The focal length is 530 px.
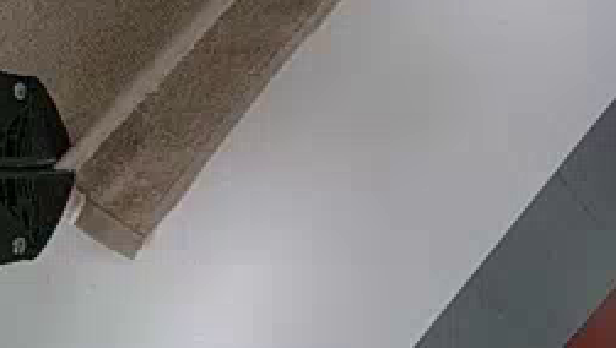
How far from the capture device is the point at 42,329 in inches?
11.35

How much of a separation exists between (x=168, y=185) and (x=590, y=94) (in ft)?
1.00

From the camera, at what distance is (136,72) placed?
0.26 meters

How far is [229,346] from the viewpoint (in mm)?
343

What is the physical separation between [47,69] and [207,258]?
0.14 meters

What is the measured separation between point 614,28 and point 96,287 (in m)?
0.38

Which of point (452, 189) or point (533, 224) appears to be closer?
point (452, 189)

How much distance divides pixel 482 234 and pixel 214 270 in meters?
0.20

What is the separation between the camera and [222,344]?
34.0cm

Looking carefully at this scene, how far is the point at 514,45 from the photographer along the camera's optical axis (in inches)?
14.10

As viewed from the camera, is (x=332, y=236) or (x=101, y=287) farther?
(x=332, y=236)

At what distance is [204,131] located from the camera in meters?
0.28

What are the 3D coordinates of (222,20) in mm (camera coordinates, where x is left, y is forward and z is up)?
(45, 271, 79)

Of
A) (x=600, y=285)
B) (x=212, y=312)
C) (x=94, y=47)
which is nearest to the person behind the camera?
(x=94, y=47)

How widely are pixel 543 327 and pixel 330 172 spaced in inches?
67.34

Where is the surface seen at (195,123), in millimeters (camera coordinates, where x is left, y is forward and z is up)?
(61, 281, 27)

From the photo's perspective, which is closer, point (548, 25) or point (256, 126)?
point (256, 126)

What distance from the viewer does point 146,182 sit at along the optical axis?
11.05 inches

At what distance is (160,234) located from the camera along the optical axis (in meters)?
0.30

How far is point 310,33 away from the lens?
0.964 ft

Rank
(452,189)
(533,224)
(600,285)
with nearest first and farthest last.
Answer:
(452,189) < (533,224) < (600,285)

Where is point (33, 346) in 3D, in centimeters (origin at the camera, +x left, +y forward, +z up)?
(15.7, 28.9, -9.9)

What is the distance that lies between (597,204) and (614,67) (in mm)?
1468
